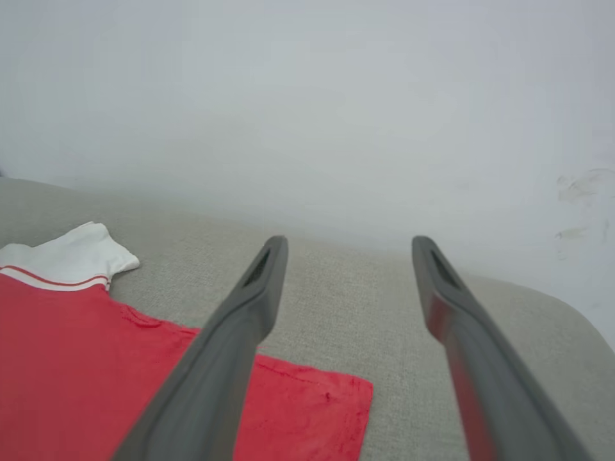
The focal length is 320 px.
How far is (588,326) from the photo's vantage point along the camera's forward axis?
1.209 ft

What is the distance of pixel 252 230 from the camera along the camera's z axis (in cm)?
49.2

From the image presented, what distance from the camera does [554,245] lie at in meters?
0.522

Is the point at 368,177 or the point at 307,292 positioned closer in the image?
the point at 307,292

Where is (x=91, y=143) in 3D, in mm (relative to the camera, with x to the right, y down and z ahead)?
(-502, -203, 777)

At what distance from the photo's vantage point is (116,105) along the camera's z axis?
700mm

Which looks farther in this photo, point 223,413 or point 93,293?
point 93,293

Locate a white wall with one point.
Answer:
(384,95)

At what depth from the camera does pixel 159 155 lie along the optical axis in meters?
0.724

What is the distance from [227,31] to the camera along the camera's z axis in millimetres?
546

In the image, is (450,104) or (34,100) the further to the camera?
(34,100)

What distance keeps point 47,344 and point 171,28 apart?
54.4 cm

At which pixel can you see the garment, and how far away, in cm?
(51,358), 27.7 cm

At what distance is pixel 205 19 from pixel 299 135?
0.810 feet

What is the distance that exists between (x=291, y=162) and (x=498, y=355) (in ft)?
1.925

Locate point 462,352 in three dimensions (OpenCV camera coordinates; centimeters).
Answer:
(3.5, 2.7, 6.7)

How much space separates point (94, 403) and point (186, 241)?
0.231 m

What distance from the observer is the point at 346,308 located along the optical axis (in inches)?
13.55

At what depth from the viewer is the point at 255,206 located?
699mm
